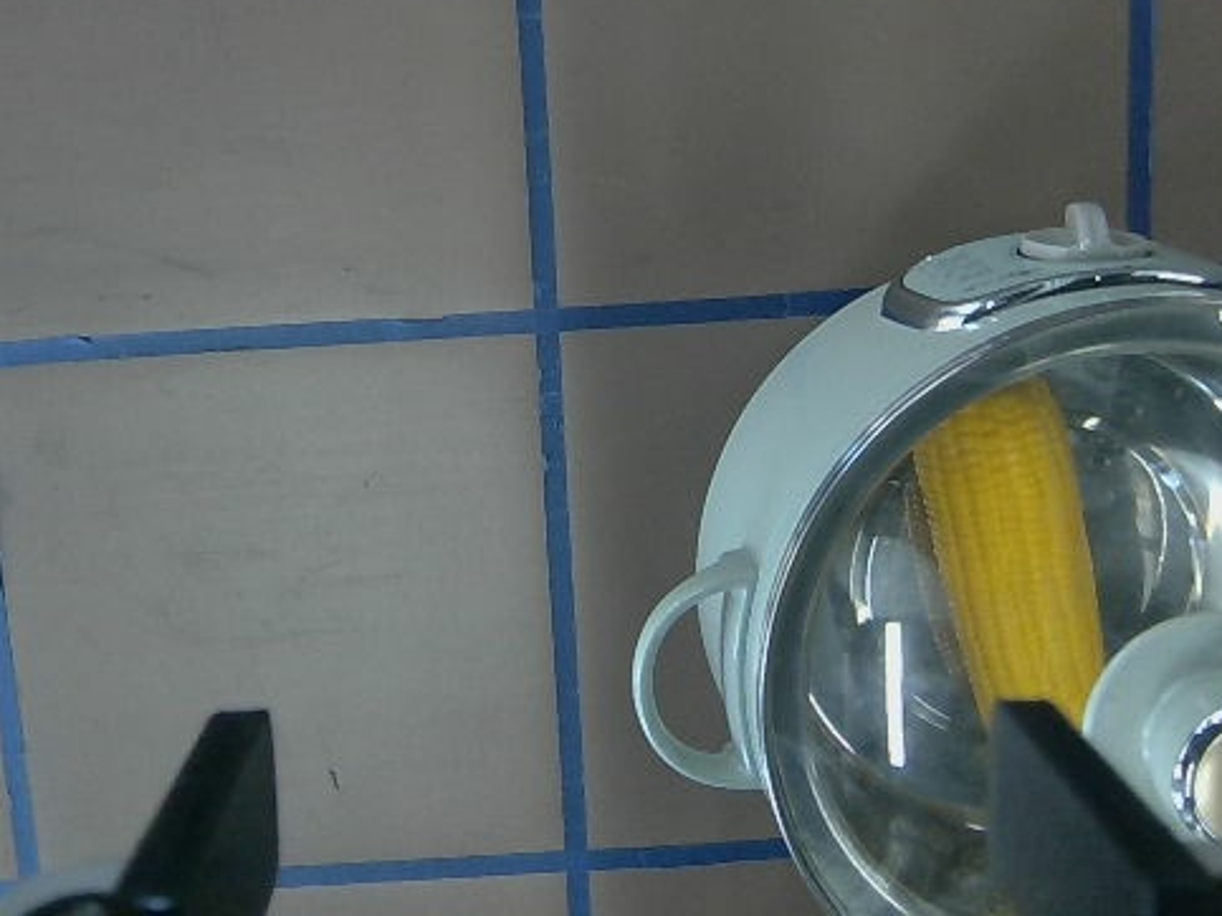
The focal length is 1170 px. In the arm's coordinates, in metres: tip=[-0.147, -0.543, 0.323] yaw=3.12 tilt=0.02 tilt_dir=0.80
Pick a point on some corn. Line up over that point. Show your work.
Corn: pixel (1008, 540)
Where the gripper would land: (572, 357)
Error right in the picture ≈ 0.145 m
Error up in the picture ≈ -0.049 m
Picture right, in the arm's axes = (cos(yaw), sin(yaw)) = (cos(3.12), sin(3.12)) = (-1.000, 0.022)
Picture up, in the arm's axes = (-sin(yaw), cos(yaw)) = (-0.022, -1.000)
Move = error right × picture right + error up × picture up = 0.145 × (-1.000, 0.022) + (-0.049) × (-0.022, -1.000) = (-0.144, 0.052) m
Goal = tip + move = (-0.147, -0.543) + (-0.144, 0.052) = (-0.291, -0.491) m
Distance to move = √((-0.144)² + 0.052²) = 0.153 m
Lined up before the move (within 0.02 m)? 0.153 ≥ 0.02, so no
